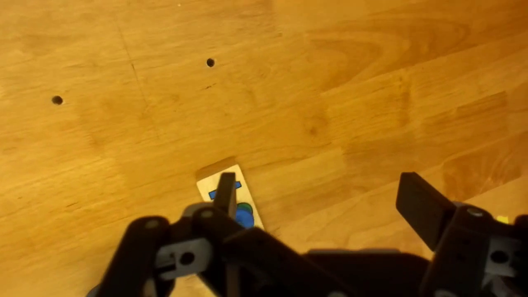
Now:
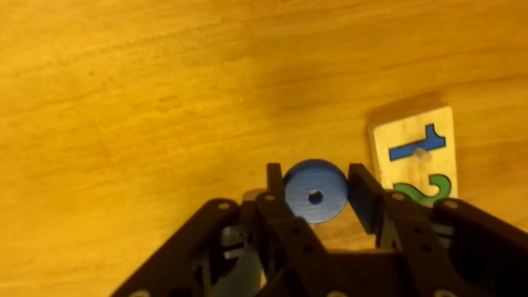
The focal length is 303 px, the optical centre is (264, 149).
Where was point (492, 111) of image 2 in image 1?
[269, 180]
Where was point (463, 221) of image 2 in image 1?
on the gripper
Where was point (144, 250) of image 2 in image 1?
out of view
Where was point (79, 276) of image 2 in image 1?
out of view
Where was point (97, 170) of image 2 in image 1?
[25, 255]
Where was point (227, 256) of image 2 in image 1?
on the gripper
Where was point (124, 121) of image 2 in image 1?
[43, 221]
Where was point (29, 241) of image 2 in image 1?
out of view
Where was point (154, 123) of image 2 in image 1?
[64, 219]
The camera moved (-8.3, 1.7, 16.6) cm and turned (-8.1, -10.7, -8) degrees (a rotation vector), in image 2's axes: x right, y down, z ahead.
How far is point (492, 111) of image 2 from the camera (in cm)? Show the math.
Match in image 1: (269, 180)
Lens distortion: small
With the camera's turn undone = (269, 180) rotated by (8.1, 10.7, 8) degrees = (325, 142)
Parallax in x = 325 − 492 = -167 px
Pixels from centre = 325 − 264 = 61 px
Depth = (focal length × move right − pixels from centre × move ahead) ÷ parallax = (303 × (-8.3) − 61 × 16.6) ÷ (-167) = (-2514.9 − 1012.6) ÷ (-167) = -3527.5 ÷ (-167) = 21.1 cm
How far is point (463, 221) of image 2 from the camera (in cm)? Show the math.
Match in image 1: it moves with the camera, so can't triangulate
Depth by eye ≈ 11.0 cm
